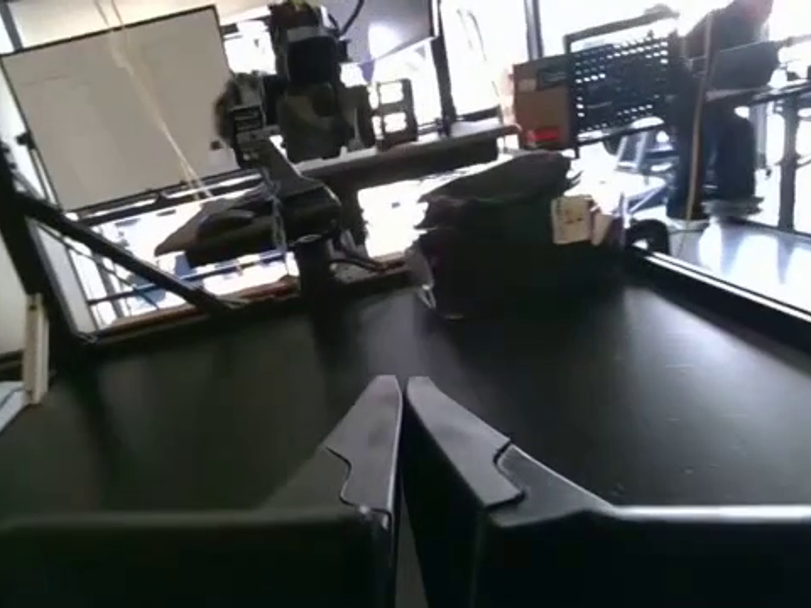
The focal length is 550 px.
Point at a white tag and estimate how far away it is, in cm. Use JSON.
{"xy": [571, 218], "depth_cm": 57.7}
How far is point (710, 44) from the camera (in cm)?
222.4
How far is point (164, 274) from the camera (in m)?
0.751
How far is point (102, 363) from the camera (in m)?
0.735
